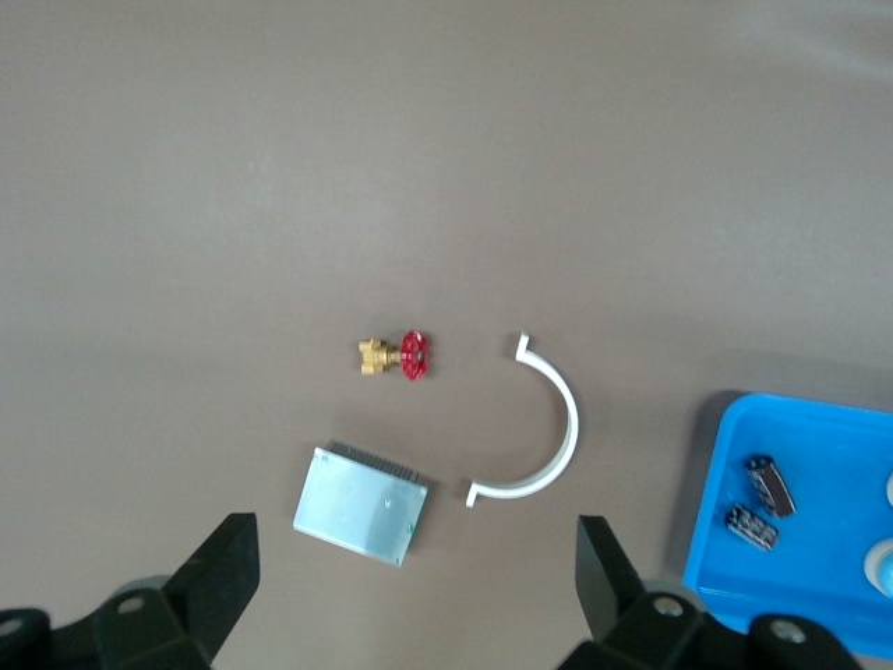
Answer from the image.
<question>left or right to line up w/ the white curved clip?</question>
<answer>right</answer>
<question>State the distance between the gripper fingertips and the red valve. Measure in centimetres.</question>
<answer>39.8 cm</answer>
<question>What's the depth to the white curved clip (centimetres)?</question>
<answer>58.4 cm</answer>
